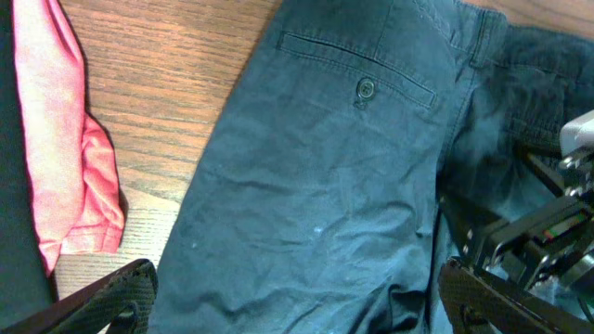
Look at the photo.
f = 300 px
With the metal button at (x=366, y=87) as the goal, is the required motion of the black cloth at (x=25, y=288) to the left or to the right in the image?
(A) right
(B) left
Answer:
(A)
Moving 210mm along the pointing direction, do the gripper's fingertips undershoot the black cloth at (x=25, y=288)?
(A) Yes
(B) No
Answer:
(B)
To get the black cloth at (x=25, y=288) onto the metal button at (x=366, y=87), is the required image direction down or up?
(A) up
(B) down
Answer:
(A)
